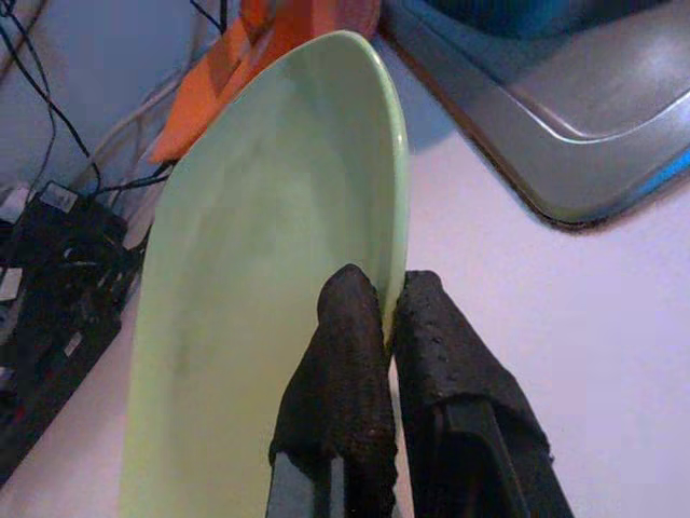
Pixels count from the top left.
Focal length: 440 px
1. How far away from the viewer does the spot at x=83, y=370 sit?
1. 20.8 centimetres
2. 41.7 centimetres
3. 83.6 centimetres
2. 41.7 centimetres
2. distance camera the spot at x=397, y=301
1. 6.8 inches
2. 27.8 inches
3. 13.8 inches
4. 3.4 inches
4. 3.4 inches
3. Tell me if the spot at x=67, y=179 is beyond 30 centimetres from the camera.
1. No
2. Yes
2. Yes
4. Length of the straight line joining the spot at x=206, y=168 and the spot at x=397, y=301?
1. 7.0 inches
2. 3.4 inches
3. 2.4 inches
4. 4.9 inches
1. 7.0 inches
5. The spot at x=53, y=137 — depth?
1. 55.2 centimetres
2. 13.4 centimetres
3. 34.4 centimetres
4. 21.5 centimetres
1. 55.2 centimetres
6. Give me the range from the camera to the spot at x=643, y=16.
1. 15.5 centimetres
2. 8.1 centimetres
1. 15.5 centimetres
